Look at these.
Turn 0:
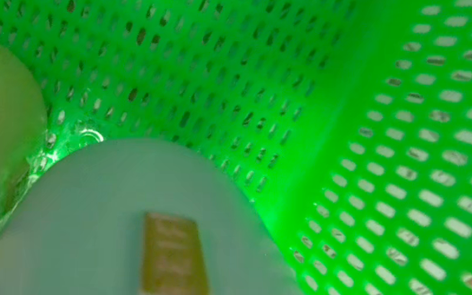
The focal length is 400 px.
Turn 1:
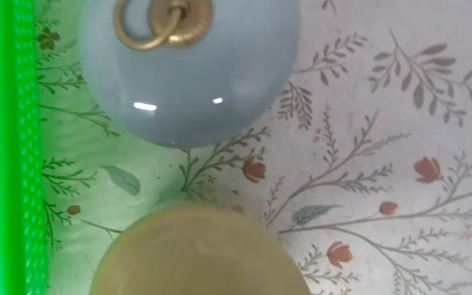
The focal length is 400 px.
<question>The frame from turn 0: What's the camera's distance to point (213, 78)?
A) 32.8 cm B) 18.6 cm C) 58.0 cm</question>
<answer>B</answer>
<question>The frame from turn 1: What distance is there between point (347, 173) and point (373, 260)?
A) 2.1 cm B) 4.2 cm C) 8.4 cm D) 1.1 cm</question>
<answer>B</answer>
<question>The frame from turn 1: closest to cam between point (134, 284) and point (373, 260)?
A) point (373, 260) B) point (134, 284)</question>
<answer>B</answer>
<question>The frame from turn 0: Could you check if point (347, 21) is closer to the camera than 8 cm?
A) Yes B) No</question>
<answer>B</answer>
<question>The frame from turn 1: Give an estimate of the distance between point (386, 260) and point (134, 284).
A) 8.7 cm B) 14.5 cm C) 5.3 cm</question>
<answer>B</answer>
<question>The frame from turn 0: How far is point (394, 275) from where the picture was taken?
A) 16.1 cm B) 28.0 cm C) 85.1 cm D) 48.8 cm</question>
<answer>A</answer>
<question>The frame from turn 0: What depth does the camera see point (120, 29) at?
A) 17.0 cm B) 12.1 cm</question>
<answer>A</answer>
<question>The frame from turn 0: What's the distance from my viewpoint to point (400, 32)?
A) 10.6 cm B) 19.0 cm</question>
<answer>B</answer>
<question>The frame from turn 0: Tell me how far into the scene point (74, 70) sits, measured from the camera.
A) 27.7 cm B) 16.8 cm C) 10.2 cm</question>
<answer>B</answer>
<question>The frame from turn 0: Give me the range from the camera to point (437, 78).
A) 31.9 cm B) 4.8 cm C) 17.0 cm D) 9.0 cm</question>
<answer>C</answer>
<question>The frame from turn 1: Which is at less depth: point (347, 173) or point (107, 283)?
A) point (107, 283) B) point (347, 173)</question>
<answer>A</answer>
